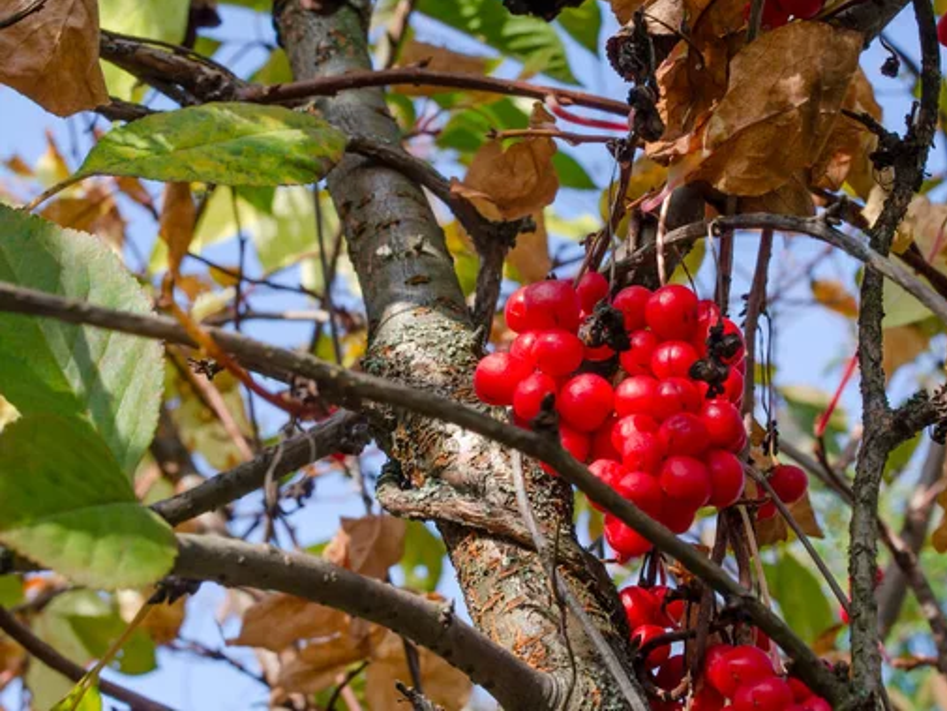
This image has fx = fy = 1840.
true distance the hanging berry bunch at (629,391) to the green leaf at (220,147): 86 mm.
the spot at (364,162) or the green leaf at (220,147) farther away: The spot at (364,162).
estimated 3D distance, the spot at (707,29) to the spot at (278,126): 76 mm.
